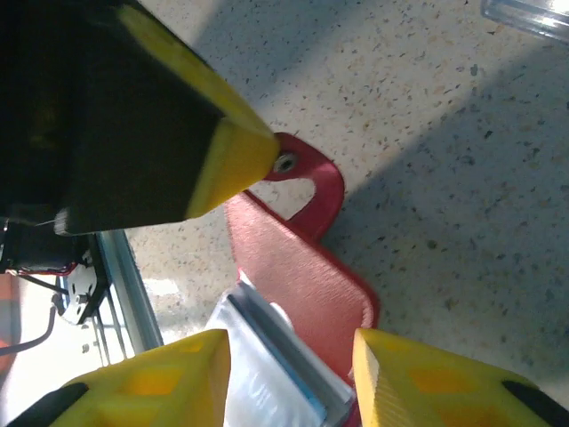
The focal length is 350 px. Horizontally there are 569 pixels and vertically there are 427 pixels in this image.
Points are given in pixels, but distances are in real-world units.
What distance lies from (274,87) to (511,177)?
6.07 inches

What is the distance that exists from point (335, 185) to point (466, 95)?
0.067 meters

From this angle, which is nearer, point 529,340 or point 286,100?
point 529,340

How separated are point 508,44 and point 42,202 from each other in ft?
0.562

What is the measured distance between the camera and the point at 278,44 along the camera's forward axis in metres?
0.234

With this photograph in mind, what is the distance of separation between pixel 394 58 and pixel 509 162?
7.8 centimetres

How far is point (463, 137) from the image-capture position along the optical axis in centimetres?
14.2

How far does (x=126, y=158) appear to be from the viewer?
0.285 ft

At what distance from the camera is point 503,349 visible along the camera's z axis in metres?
0.120

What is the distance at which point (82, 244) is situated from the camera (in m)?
0.398

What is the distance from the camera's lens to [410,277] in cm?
14.7

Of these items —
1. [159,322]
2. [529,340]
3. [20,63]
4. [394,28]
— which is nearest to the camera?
[20,63]

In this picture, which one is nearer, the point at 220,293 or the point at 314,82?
the point at 314,82

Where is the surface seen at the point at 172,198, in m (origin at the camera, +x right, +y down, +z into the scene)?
(-0.032, -0.005, 0.098)

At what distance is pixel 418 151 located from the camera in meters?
0.154

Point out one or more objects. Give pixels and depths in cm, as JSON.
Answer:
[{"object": "cards", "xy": [266, 378], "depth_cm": 17.5}]

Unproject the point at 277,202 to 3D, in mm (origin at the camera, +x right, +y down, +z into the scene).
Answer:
(-5, -9, 209)

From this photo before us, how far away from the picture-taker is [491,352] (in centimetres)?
12.3
